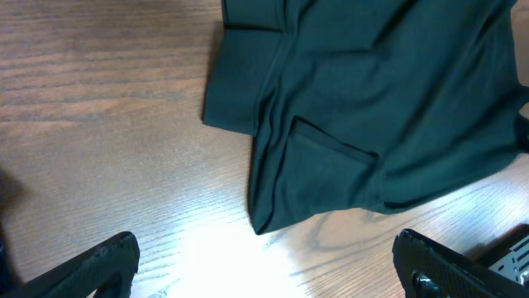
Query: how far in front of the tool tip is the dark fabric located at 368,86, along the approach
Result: Approximately 31.3 centimetres.
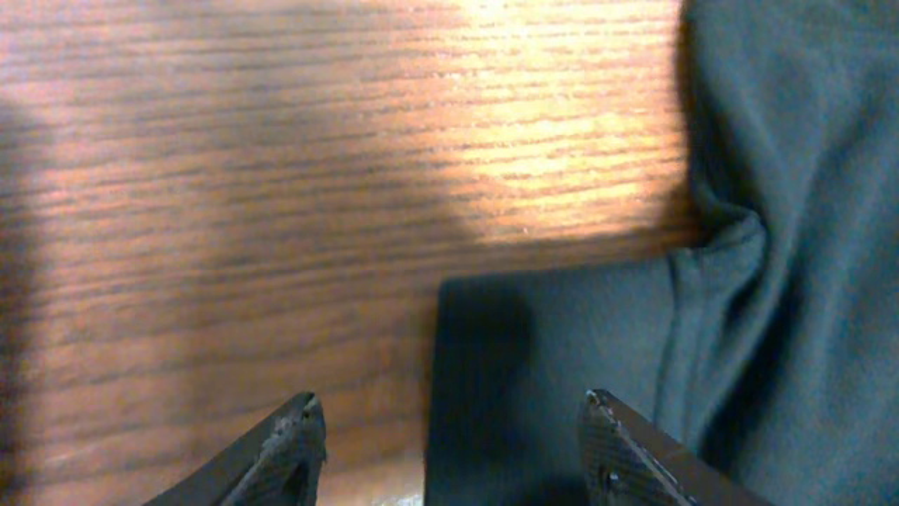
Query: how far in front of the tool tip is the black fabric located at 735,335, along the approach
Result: Approximately 4.2 centimetres.
